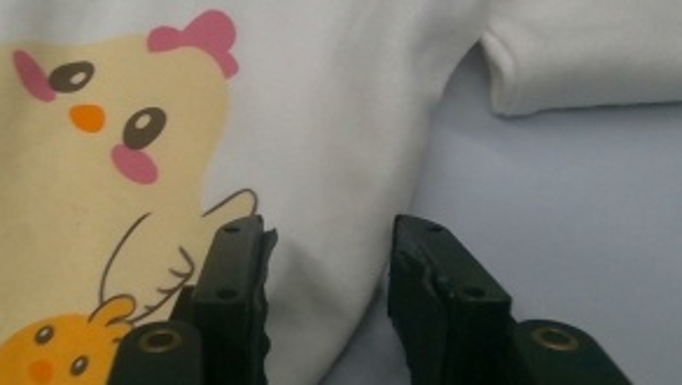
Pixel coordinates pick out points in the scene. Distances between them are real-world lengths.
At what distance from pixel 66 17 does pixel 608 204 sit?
148 millimetres

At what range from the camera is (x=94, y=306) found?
0.294 ft

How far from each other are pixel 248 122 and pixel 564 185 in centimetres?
7.4

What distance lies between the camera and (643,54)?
0.457 feet

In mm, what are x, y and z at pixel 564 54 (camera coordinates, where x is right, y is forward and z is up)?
(55, 136, 34)

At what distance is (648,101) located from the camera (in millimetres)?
138

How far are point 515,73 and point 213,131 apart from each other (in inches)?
2.97

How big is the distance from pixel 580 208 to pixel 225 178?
80 mm

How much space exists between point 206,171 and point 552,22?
99mm

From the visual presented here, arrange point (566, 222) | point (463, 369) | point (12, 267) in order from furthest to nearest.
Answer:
point (566, 222)
point (12, 267)
point (463, 369)

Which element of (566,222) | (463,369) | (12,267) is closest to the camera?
(463,369)

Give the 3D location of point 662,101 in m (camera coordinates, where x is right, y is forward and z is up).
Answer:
(0.081, 0.139, 0.023)

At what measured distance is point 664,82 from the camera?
0.454ft

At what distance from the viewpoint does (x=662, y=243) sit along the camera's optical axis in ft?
0.387

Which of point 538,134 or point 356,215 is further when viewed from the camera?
point 538,134

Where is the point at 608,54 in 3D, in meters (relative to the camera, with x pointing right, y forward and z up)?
(0.067, 0.138, 0.034)

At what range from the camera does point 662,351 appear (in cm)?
10.7

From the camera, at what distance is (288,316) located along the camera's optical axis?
0.287ft

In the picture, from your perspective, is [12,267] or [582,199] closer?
[12,267]

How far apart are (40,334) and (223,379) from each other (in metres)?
0.044

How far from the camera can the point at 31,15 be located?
136mm

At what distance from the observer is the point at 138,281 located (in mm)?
91

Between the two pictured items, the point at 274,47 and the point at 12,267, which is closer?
the point at 12,267
